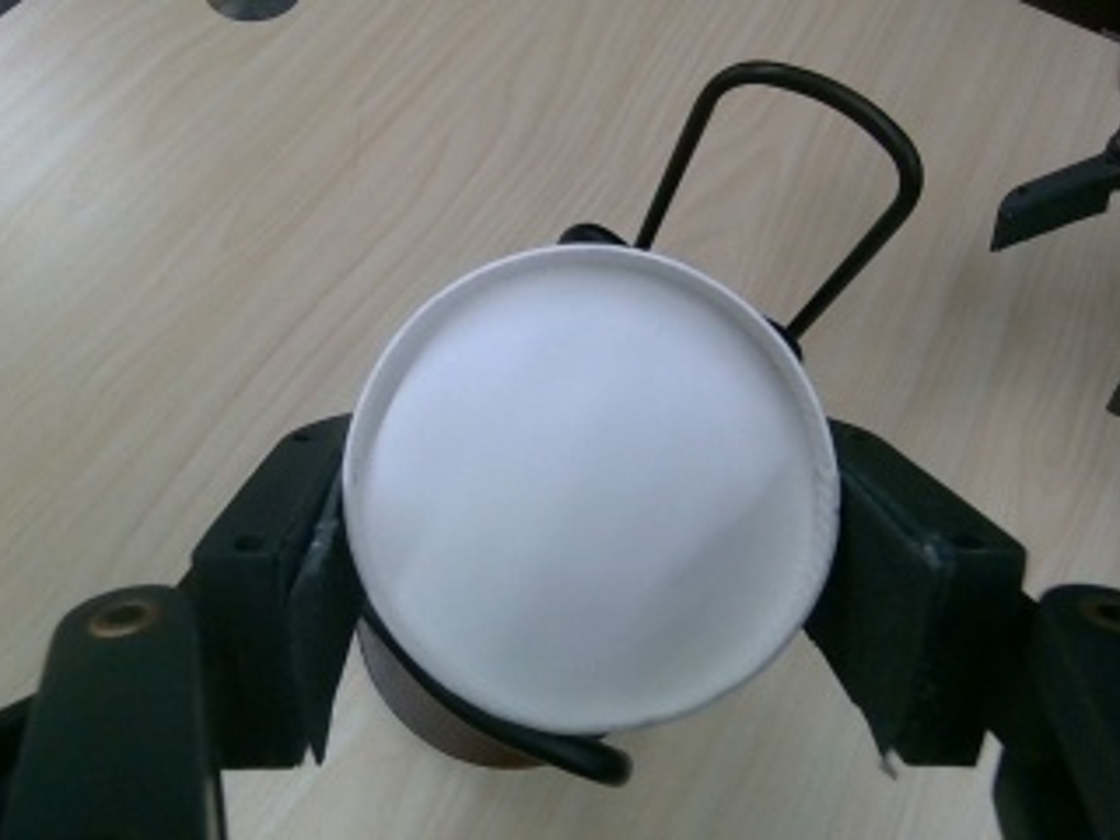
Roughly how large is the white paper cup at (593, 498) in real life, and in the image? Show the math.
Real size ≈ 5.3 cm
Endpoints: (479, 270), (696, 705)
Size in pixels = √((696 - 479)² + (705 - 270)²) = 486 px
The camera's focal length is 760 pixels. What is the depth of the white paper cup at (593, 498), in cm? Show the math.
Distance from the camera = focal length × real size / size in pixels = 760 × 5.3 / 486 = 8.3 cm
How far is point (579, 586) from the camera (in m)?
0.082
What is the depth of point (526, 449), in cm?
8.4
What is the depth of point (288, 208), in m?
0.336
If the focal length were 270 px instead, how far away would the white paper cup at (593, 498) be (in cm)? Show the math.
Distance from the camera = focal length × real size / size in pixels = 270 × 5.3 / 486 = 2.9 cm
